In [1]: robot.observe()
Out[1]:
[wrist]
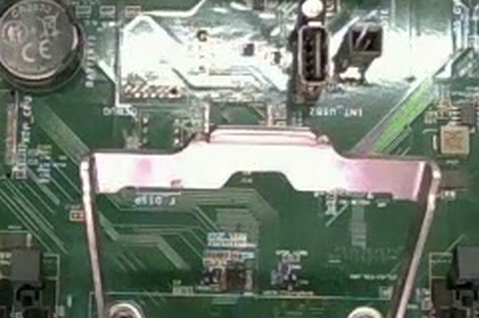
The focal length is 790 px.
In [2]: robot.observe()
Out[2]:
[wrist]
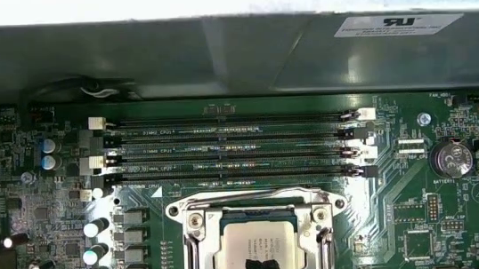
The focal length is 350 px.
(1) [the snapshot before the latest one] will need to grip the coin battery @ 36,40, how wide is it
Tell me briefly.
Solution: Just about 2.2cm.
